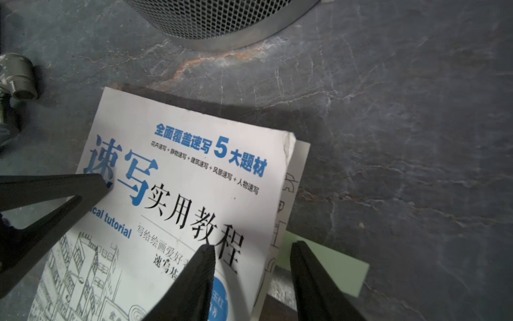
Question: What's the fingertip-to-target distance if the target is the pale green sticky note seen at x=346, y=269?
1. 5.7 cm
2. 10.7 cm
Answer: 1.

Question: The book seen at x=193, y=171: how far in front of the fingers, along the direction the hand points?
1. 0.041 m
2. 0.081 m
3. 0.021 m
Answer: 1.

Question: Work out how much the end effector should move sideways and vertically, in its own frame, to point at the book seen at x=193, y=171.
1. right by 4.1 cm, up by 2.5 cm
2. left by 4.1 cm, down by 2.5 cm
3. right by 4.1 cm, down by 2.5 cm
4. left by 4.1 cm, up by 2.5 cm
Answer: 4.

